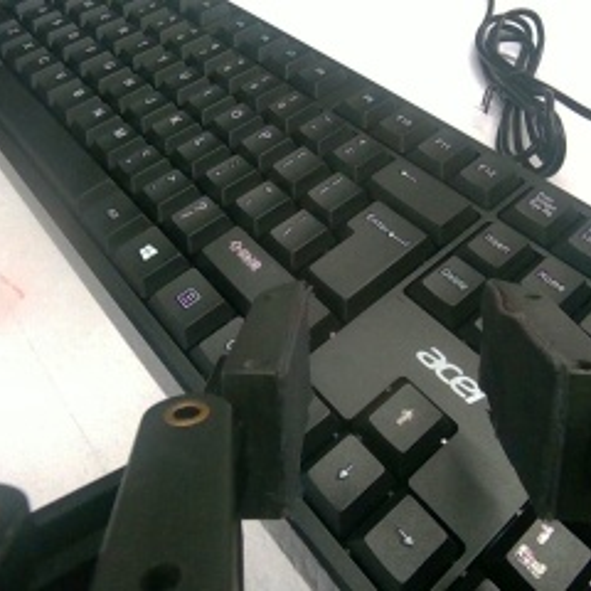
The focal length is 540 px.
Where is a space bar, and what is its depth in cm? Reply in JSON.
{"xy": [57, 156], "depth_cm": 19.7}
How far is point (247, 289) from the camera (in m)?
0.15
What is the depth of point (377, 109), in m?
0.20
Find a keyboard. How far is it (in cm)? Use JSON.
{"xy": [235, 173], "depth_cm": 18.0}
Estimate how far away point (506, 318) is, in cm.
8.9
